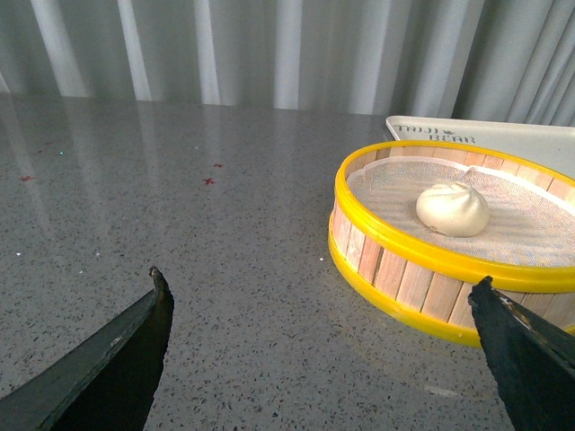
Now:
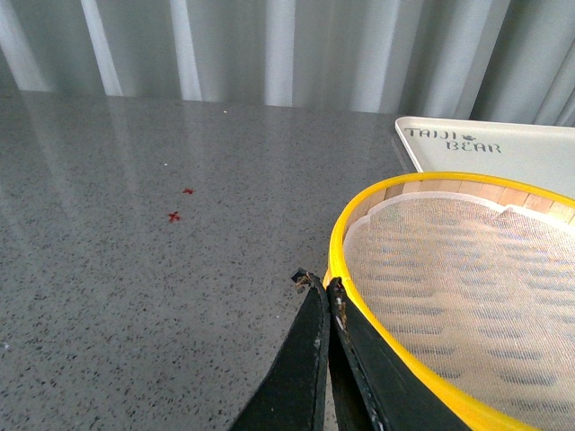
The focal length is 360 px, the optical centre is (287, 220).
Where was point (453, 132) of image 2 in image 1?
[435, 128]
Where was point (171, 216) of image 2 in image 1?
[206, 181]
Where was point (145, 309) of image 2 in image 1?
[195, 234]
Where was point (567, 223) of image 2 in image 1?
[514, 175]
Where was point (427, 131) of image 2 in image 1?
[413, 127]
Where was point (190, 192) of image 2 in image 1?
[220, 166]
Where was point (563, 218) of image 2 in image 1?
[511, 172]
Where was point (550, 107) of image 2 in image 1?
[517, 109]
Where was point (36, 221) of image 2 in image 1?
[100, 183]
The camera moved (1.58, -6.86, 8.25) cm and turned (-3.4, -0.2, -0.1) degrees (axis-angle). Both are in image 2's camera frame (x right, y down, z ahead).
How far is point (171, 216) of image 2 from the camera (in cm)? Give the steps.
Same point in image 1: (206, 181)
Lens distortion: small
Corrected for the turn = (206, 181) rotated by (3.4, 0.2, 0.1) degrees = (207, 159)
Parallax in y = 159 − 216 = -57 px
Pixels from centre = 159 − 220 = -61 px
Depth = (focal length × move down − pixels from centre × move ahead) / parallax = (360 × (-6.86) − (-61) × 8.25) / (-57) = (-2469.6 − (-503.25)) / (-57) = -1966.35 / (-57) = 34.5 cm
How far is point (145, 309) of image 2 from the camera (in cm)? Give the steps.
Same point in image 1: (195, 234)
Lens distortion: small
Corrected for the turn = (195, 234) rotated by (3.4, 0.2, 0.1) degrees = (196, 212)
Parallax in y = 212 − 309 = -97 px
Pixels from centre = 212 − 220 = -8 px
Depth = (focal length × move down − pixels from centre × move ahead) / parallax = (360 × (-6.86) − (-8) × 8.25) / (-97) = (-2469.6 − (-66)) / (-97) = -2403.6 / (-97) = 24.8 cm
